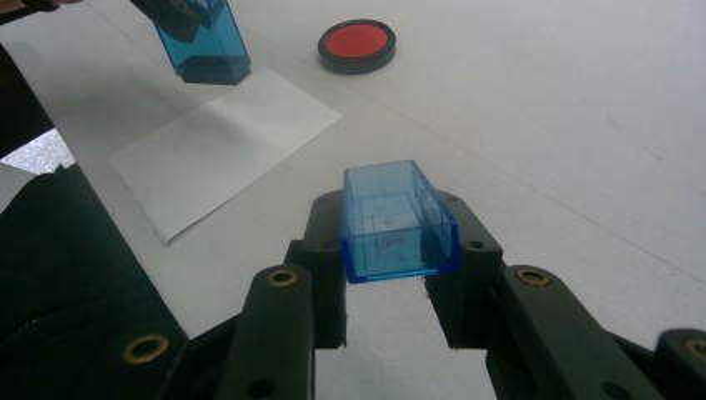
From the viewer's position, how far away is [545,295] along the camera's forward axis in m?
0.066

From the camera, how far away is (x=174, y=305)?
20.1cm

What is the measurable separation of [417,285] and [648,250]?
0.124 m

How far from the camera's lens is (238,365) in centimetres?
5.1

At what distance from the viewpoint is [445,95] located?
27.9cm

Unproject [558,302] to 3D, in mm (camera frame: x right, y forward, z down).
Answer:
(37, 64, 18)

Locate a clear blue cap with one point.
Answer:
(397, 220)

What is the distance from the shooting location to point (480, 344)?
80mm

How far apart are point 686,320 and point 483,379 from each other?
0.100 metres

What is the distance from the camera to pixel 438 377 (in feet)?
0.547

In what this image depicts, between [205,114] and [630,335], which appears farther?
[205,114]

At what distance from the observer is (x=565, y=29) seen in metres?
0.315

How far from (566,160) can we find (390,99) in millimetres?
132

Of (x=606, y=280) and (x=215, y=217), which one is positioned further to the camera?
(x=215, y=217)

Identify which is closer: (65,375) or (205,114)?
(65,375)

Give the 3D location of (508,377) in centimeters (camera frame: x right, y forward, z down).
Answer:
(3.0, 6.8, 3.3)

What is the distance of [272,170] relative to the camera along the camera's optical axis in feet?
0.829

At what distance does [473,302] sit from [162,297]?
0.189 metres
